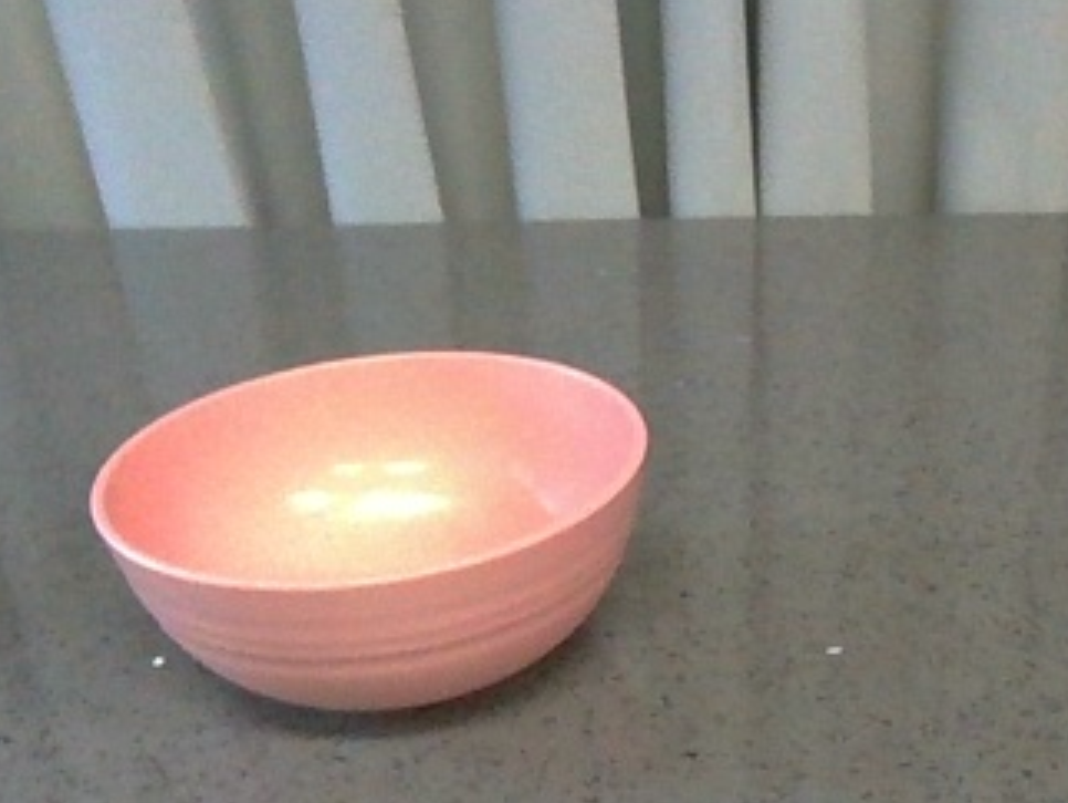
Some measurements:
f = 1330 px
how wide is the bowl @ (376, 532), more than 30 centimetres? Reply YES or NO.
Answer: NO
